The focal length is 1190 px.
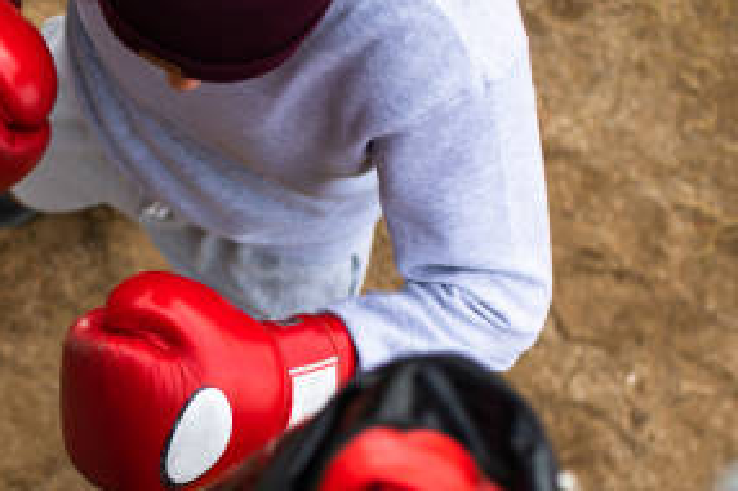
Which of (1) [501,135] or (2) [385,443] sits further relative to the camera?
(1) [501,135]

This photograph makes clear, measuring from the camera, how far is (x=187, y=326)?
1.31m

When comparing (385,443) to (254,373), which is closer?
(385,443)

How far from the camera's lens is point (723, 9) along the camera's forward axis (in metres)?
2.69

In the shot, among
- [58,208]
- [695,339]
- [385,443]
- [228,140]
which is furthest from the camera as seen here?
[695,339]

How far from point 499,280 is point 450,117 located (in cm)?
22

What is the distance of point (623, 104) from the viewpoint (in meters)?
2.56

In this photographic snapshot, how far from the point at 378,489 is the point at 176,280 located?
0.72 meters

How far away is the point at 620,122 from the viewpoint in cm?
255

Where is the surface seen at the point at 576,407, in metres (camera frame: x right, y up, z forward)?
(0.39, -0.30, 2.33)

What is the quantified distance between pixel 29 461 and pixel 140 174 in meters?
0.71

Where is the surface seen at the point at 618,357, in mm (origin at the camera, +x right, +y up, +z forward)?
(478, -214, 2371)

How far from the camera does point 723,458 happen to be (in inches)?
92.4

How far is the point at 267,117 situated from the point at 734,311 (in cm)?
140

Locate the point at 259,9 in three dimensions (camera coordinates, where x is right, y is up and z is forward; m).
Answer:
(-0.10, 0.21, 1.06)

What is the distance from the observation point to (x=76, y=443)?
139 centimetres

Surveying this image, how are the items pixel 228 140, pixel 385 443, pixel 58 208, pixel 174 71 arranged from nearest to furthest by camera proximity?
pixel 385 443 < pixel 174 71 < pixel 228 140 < pixel 58 208

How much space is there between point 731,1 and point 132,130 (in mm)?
1602

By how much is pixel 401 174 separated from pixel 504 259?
16cm

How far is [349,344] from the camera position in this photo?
4.74ft

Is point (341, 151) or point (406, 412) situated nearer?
point (406, 412)

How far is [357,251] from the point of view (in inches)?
70.0

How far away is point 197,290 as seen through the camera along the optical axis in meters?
1.37
